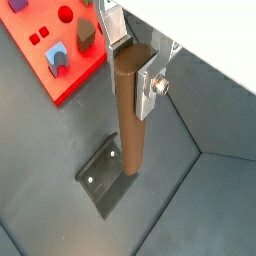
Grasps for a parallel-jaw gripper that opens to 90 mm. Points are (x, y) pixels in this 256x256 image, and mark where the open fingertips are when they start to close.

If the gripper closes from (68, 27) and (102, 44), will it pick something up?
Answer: Yes

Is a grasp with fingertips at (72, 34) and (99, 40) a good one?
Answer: Yes

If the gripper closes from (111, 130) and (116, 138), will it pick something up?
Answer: No

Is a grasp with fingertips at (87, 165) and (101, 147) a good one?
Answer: No

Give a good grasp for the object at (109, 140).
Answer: [[91, 149], [99, 161]]

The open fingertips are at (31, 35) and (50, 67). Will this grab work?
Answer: No

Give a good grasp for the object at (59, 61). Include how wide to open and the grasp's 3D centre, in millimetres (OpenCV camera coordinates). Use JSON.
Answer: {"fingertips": [[43, 65], [68, 50]], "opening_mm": 58, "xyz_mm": [-152, -116, 342]}

